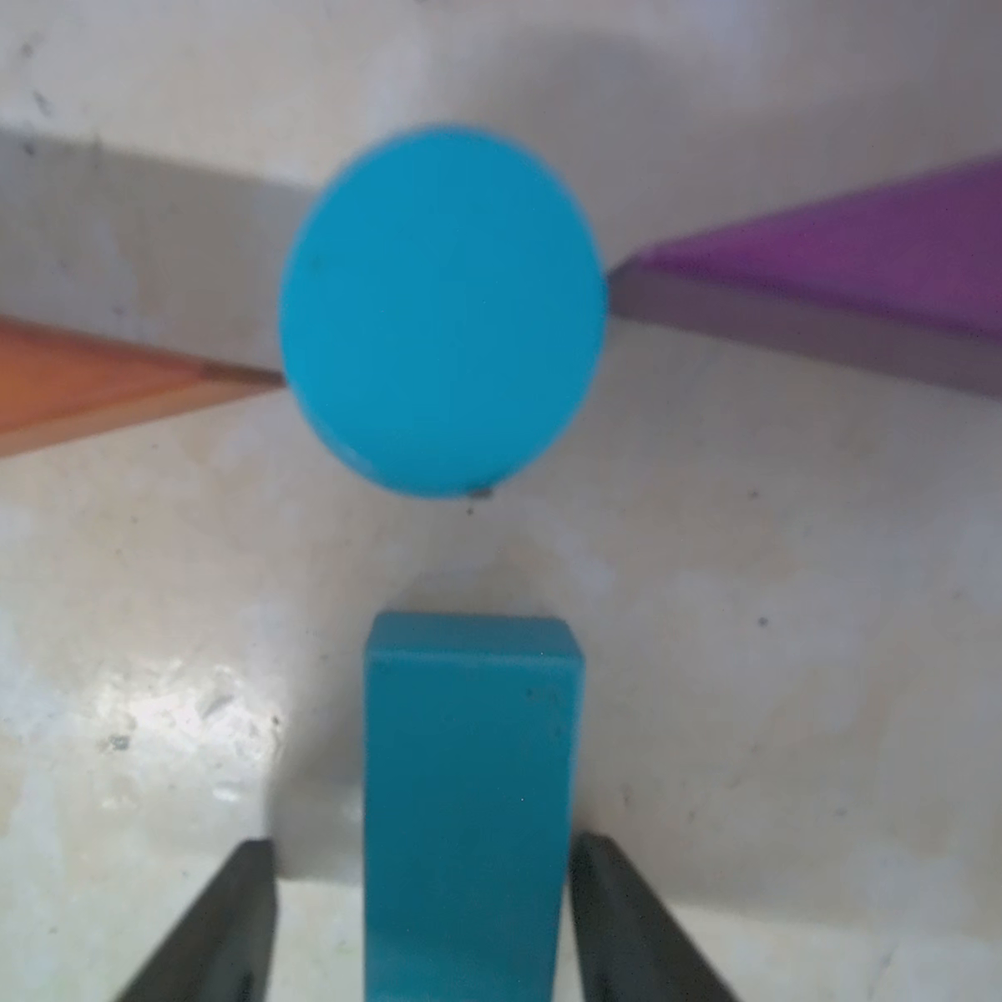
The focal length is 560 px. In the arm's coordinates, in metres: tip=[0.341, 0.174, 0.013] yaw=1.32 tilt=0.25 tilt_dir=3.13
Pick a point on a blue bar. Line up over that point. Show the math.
Blue bar: at (470, 782)
Going straight down, the gripper lands at: (432, 853)
Offset right in the picture ≈ 0.005 m
Offset up in the picture ≈ 0.023 m
Picture right, in the arm's axes = (cos(yaw), sin(yaw)) = (cos(1.32), sin(1.32)) = (0.248, 0.969)
Picture up, in the arm's axes = (-sin(yaw), cos(yaw)) = (-0.969, 0.248)
Move = offset right · picture right + offset up · picture up = 0.005 · (0.248, 0.969) + 0.023 · (-0.969, 0.248) = (-0.021, 0.011) m
Target = tip + move = (0.341, 0.174) + (-0.021, 0.011) = (0.320, 0.185) m
Length of the move = √((-0.021)² + 0.011²) = 0.024 m
Lined up before moving (within 0.02 m)? 0.024 ≥ 0.02, so no
